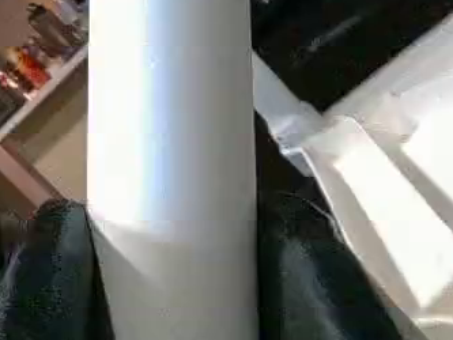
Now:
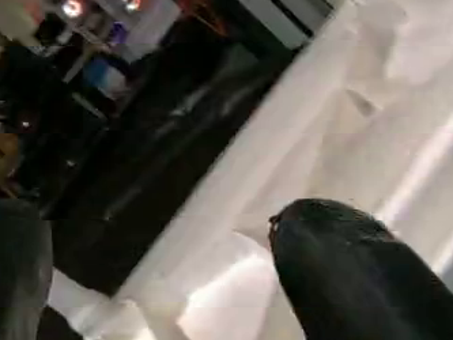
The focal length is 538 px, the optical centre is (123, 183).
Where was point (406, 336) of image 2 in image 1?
on the gripper
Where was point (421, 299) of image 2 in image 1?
on the gripper
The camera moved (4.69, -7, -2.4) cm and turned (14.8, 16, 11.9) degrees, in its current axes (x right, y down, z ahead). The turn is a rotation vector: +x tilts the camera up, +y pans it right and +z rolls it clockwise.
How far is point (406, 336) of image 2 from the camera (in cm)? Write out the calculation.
In image 1: it moves with the camera, so can't triangulate
Estimated depth ≈ 6.6 cm
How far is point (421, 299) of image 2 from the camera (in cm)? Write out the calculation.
In image 1: it moves with the camera, so can't triangulate
Estimated depth ≈ 7.0 cm
